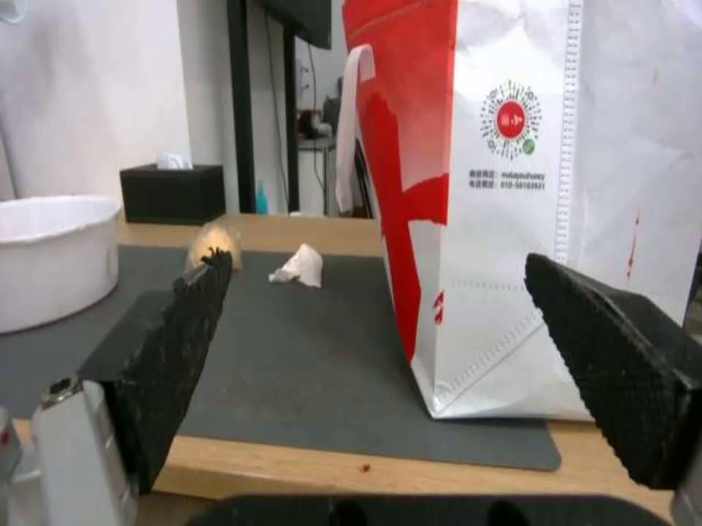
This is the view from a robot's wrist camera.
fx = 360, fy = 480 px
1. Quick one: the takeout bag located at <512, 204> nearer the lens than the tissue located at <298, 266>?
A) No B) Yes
B)
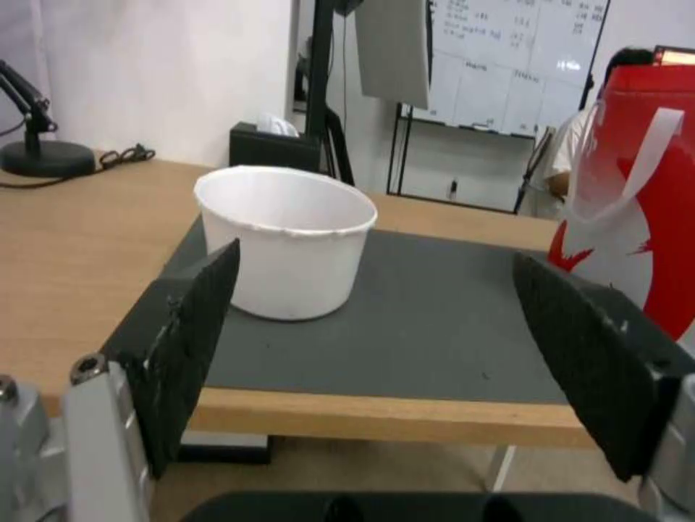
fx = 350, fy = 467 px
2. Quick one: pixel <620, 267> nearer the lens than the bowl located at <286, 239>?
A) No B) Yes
A)
